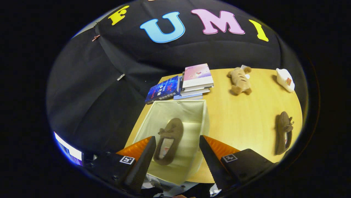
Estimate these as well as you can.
- Is it the case that the spot at pixel 220,41 is closer to the camera than the storage box seen at 190,111?
- no
- What's the distance from my viewpoint to the desk seen at 241,115 (inches)? A rough figure will do. Say it as you would aloud.
- twelve inches
- Find the depth of the spot at pixel 177,160. Give it in inches. A rough figure will do. Say it as you would aloud.
- eleven inches
- For this image, is the camera closer to the spot at pixel 154,66 or not, when compared with the spot at pixel 191,102?
- no
- Is the spot at pixel 220,51 less than 39 inches from the camera?
- yes
